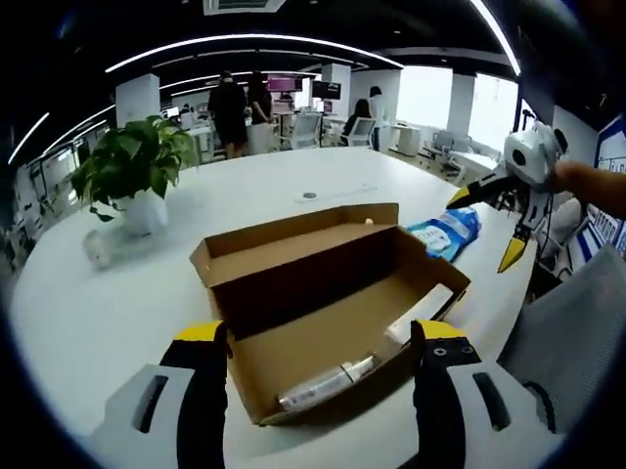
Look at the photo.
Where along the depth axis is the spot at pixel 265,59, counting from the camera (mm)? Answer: 4293 mm
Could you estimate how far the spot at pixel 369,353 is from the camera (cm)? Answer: 23.0 cm
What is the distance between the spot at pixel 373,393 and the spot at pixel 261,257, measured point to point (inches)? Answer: 9.2 in
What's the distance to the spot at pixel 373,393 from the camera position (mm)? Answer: 185 mm
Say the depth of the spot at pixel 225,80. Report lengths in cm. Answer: 187.8 cm
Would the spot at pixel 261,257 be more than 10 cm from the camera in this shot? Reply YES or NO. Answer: YES
